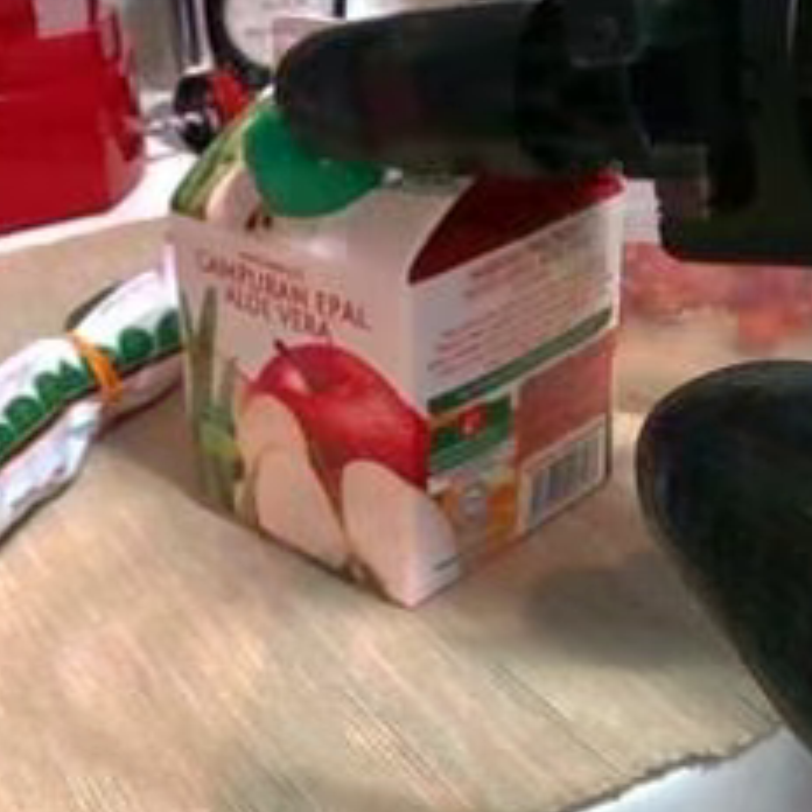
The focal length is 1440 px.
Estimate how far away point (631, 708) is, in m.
0.246
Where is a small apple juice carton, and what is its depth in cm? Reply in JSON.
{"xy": [400, 341], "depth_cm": 26.0}
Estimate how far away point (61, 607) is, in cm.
29.1
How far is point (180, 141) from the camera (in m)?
0.610
